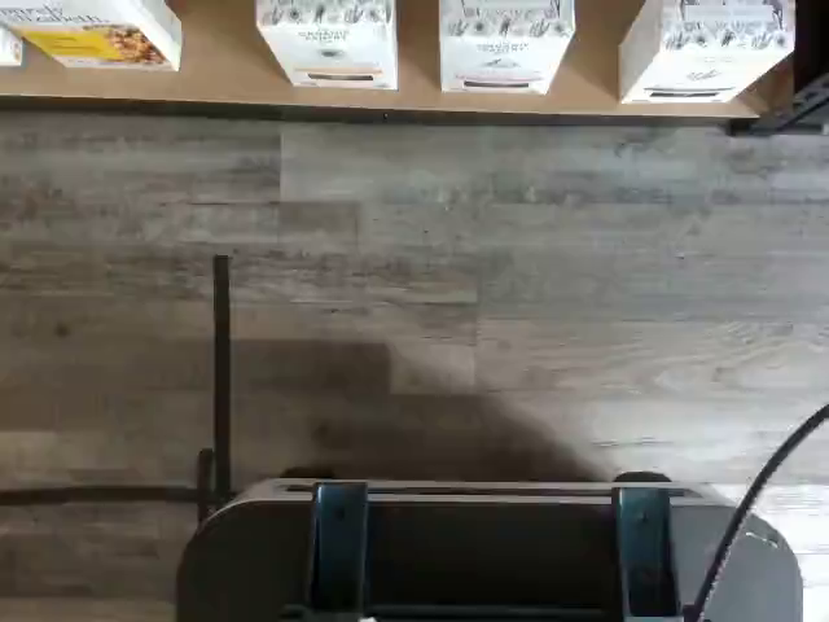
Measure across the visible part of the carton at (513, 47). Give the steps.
Actual size: about 11.7 cm
Opposite edges: (441, 47), (566, 47)
Size in the image = 566 - 441 = 125 px
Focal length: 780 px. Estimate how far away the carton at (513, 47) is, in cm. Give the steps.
Distance from the camera = focal length * actual size / size in the image = 780 * 11.7 / 125 = 73.0 cm
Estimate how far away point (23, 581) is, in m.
0.971
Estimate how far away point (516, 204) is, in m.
0.960
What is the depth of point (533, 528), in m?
0.594
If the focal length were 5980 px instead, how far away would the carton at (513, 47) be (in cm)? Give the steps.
Distance from the camera = focal length * actual size / size in the image = 5980 * 11.7 / 125 = 559.7 cm
